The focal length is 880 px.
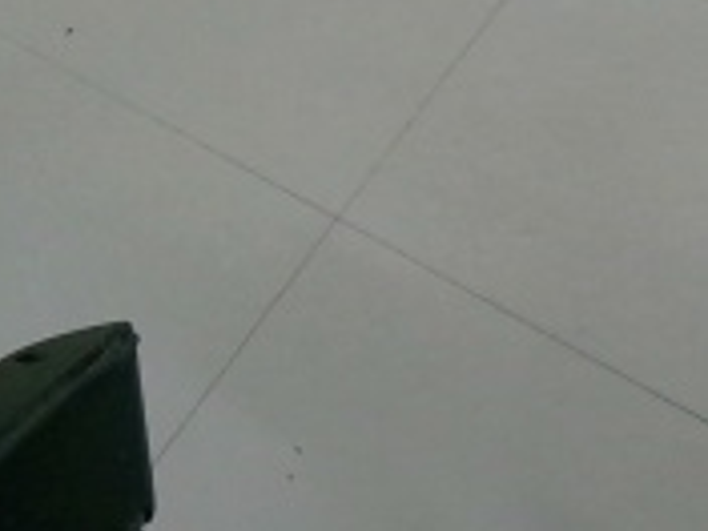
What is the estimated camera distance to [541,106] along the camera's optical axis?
19.9 cm

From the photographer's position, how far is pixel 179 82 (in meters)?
0.22

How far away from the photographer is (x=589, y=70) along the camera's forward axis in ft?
0.66

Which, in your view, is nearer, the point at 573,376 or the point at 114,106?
the point at 573,376

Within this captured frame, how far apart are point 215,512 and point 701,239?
0.374 ft

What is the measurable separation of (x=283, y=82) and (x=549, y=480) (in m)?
0.11

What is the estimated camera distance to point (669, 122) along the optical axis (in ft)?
0.62

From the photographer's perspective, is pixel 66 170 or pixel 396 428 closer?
pixel 396 428

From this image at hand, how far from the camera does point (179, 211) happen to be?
0.676ft

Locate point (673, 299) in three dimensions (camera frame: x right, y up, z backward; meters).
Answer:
(0.066, -0.007, -0.173)

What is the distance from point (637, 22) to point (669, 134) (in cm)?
3.2

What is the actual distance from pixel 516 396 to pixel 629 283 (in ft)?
0.11

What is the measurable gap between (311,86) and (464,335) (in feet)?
0.24

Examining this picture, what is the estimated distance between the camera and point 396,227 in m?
0.19

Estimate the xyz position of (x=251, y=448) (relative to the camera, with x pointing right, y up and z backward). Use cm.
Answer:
(-2.0, -3.7, -17.9)

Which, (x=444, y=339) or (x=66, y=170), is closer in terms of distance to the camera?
(x=444, y=339)

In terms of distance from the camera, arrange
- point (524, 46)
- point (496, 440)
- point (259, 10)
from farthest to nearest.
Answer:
point (259, 10) → point (524, 46) → point (496, 440)

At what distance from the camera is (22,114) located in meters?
0.23

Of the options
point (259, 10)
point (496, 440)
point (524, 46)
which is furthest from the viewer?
point (259, 10)

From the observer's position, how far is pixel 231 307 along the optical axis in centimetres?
19.3

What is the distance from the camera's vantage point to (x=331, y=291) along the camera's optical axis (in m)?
0.19

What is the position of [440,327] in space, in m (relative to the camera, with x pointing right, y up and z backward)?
(0.018, -0.013, -0.181)

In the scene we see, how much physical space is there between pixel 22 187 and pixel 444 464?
0.393 ft
